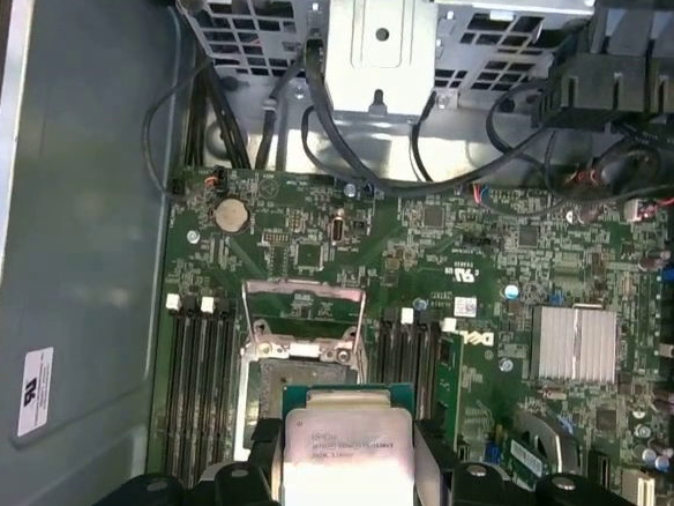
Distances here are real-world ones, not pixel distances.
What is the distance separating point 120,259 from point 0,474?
0.341 feet

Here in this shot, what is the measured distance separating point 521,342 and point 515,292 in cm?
3.1

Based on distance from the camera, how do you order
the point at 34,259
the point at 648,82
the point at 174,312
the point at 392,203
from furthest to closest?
1. the point at 392,203
2. the point at 174,312
3. the point at 648,82
4. the point at 34,259

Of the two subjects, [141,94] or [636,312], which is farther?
[636,312]

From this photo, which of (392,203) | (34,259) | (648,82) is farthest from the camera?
(392,203)

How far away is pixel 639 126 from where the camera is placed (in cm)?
22.1

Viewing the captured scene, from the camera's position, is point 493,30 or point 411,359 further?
point 411,359

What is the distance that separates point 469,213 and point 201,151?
0.175 m

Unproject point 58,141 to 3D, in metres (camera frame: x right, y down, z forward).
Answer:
(-0.099, -0.040, 0.159)

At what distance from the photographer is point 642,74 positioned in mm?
213

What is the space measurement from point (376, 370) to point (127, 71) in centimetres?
20.7

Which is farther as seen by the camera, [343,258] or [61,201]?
[343,258]

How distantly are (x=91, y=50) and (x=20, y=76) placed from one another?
0.177ft

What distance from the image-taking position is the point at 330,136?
0.737 ft

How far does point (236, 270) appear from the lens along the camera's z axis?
278mm

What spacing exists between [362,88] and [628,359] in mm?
224

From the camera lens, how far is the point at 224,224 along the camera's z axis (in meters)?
0.275

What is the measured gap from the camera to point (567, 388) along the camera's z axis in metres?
0.274

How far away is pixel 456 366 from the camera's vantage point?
0.803 feet

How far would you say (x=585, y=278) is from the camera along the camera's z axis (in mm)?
279

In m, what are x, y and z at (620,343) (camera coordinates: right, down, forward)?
(0.169, 0.054, 0.276)

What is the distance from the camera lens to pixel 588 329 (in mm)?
267

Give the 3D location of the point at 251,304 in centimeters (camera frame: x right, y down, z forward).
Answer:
(-5.2, 3.1, 27.6)
